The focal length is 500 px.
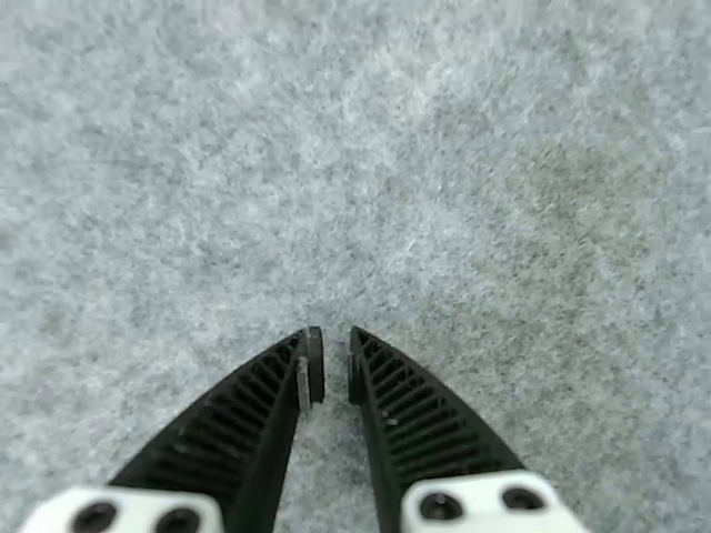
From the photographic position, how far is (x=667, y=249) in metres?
0.14

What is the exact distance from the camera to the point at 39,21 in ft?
0.36

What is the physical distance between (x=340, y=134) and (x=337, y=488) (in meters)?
0.09

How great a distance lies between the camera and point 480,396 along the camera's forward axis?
14.0 centimetres

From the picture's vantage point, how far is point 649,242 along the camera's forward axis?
14.1 centimetres

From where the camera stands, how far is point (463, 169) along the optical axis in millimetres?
130

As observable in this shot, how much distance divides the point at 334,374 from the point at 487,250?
0.170 feet

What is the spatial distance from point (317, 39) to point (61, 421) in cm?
11.1

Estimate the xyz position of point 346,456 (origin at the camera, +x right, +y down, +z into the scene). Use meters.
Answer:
(0.001, 0.053, 0.135)

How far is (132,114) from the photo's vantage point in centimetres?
11.6

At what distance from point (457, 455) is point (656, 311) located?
95 millimetres

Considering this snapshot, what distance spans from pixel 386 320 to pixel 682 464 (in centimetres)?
10.5

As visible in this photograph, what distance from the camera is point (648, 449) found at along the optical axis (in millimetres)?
150

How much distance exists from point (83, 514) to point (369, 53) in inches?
4.24

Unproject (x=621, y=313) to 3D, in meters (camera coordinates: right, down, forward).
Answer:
(0.078, 0.015, 0.143)

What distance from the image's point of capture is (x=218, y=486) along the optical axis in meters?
0.08

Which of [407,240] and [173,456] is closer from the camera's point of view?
[173,456]

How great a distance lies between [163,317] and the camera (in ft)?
0.41

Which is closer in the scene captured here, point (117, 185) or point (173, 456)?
point (173, 456)

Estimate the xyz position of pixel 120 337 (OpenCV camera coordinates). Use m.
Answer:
(-0.054, 0.019, 0.123)
